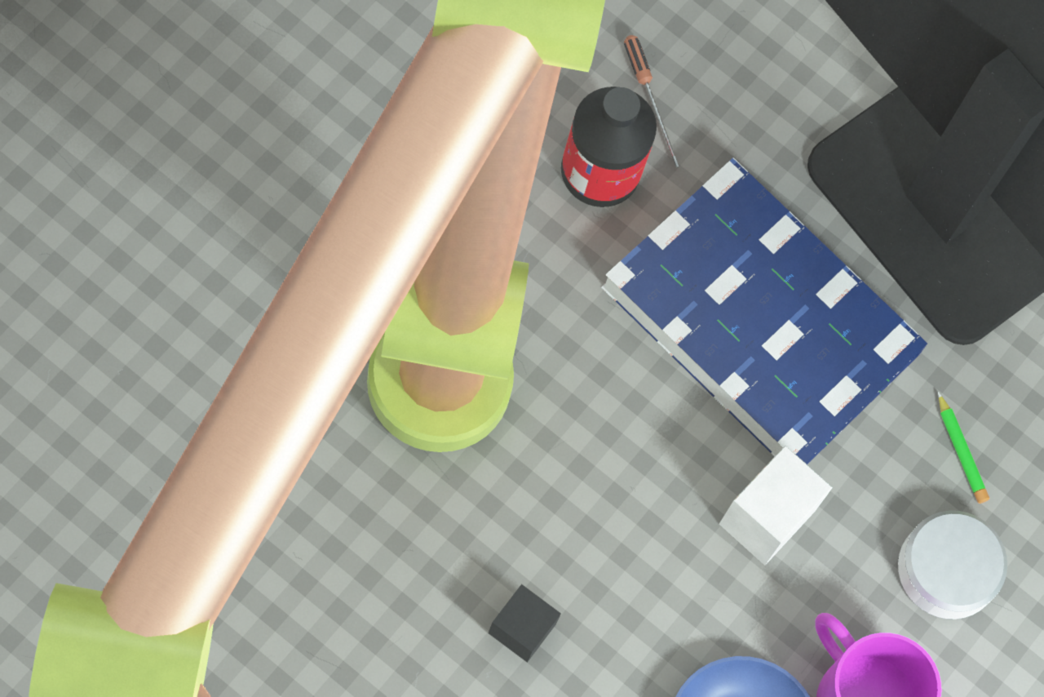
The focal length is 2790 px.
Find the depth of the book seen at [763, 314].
2.33 meters

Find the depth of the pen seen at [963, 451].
2.33 meters

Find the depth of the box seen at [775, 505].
2.23 meters

